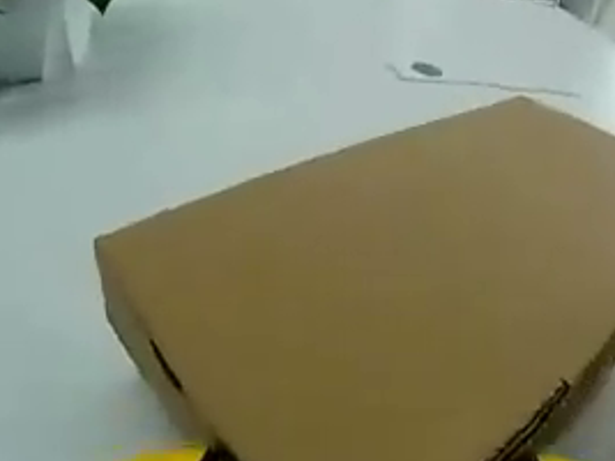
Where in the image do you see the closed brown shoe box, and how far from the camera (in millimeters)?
[401, 303], 139 millimeters

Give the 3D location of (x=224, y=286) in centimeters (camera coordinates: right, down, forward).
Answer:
(-2.5, 1.7, 14.3)

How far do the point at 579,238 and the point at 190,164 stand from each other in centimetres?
29.6

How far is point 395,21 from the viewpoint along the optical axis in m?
0.72

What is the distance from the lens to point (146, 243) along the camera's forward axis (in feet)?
0.53

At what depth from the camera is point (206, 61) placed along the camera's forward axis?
538 millimetres

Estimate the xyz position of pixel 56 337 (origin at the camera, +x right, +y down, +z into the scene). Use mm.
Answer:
(-146, 60, 248)

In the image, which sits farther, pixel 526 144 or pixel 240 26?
pixel 240 26

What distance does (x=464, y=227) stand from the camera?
0.17m

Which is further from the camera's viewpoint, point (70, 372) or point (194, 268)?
point (70, 372)

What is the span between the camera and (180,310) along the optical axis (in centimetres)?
13.6

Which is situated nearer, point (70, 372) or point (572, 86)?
point (70, 372)

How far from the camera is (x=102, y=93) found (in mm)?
466

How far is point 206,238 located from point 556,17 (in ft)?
3.80

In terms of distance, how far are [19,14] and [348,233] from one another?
472 mm

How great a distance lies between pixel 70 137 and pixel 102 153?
0.163 feet

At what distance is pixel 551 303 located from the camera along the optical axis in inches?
5.50

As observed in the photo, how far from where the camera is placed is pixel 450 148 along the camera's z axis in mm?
220
